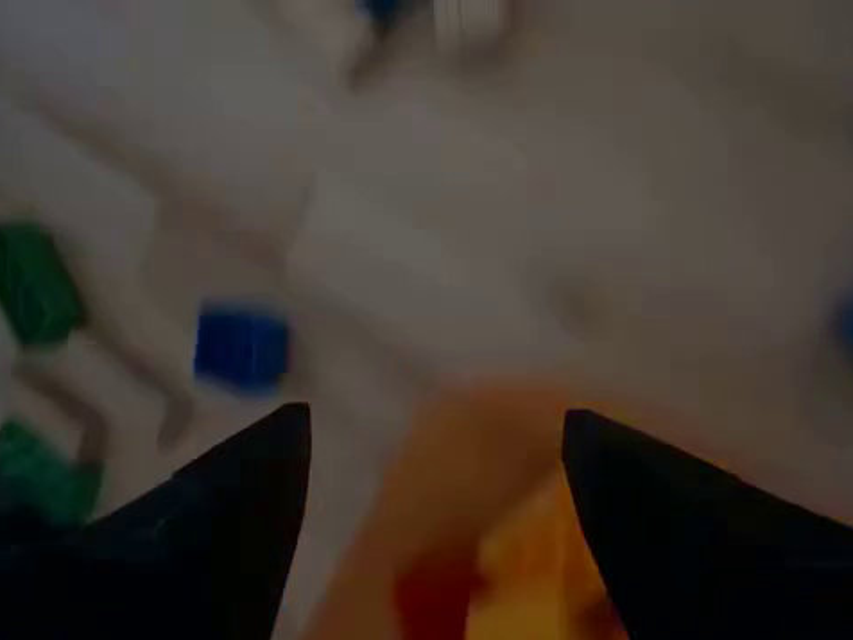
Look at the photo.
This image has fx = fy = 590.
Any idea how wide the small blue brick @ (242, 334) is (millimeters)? Roughly 38 millimeters.
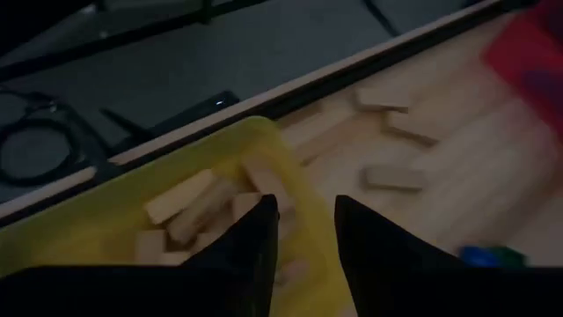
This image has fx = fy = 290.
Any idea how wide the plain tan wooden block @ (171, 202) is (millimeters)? Roughly 23 millimeters.
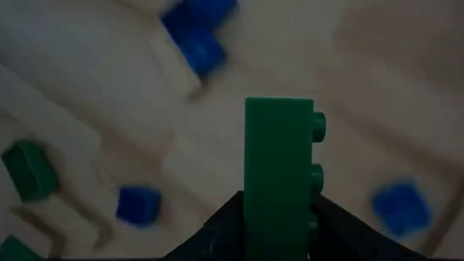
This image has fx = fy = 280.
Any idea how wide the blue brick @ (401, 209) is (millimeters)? Roughly 34 millimeters.
